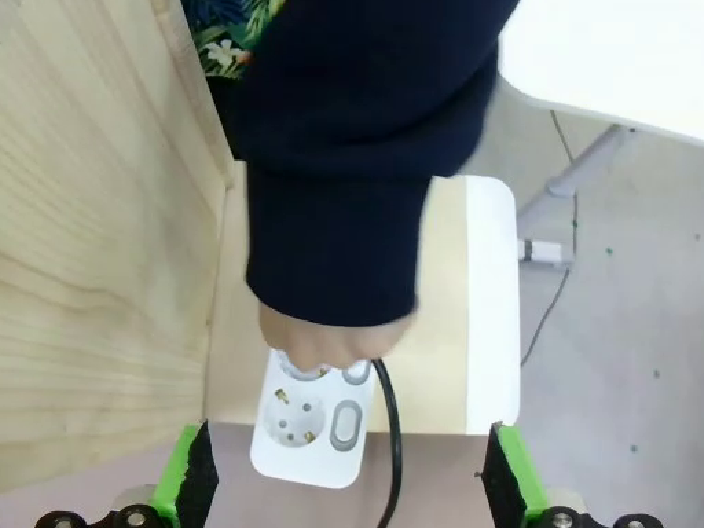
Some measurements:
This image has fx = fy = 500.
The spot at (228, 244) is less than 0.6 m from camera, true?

yep

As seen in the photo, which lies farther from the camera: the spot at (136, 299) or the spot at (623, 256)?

spot at (623, 256)

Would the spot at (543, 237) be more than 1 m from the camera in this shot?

yep

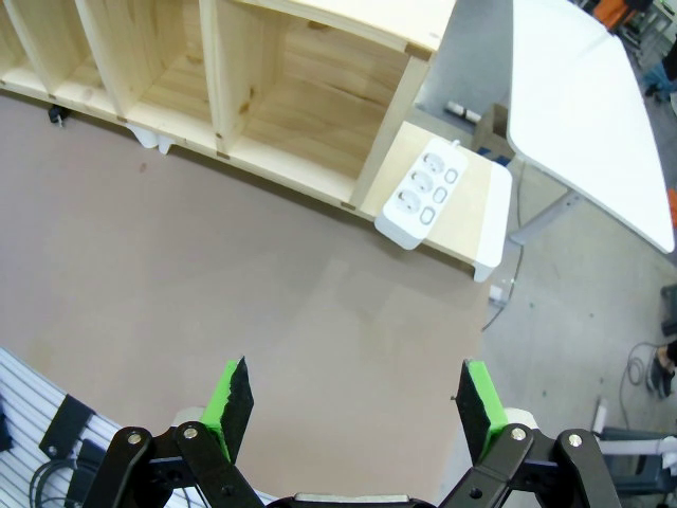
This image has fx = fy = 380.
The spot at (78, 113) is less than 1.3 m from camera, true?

yep

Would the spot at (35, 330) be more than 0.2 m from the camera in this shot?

yep

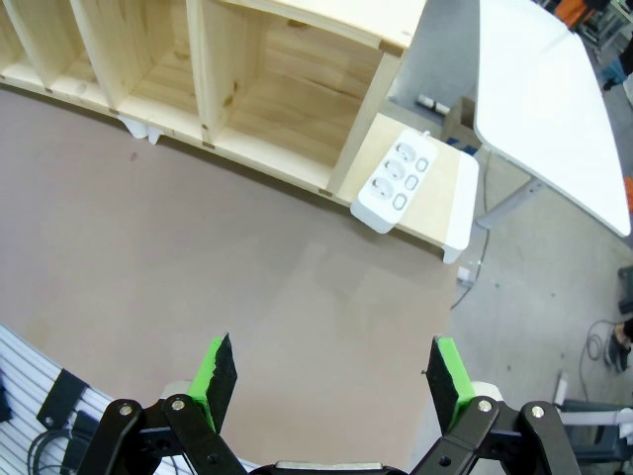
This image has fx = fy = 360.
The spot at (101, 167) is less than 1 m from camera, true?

yep

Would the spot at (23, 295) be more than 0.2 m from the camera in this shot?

yep

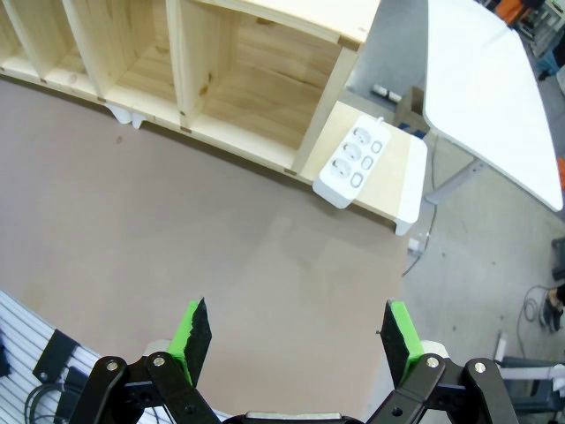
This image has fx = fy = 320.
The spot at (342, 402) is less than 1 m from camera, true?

yep

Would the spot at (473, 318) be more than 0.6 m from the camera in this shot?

yep

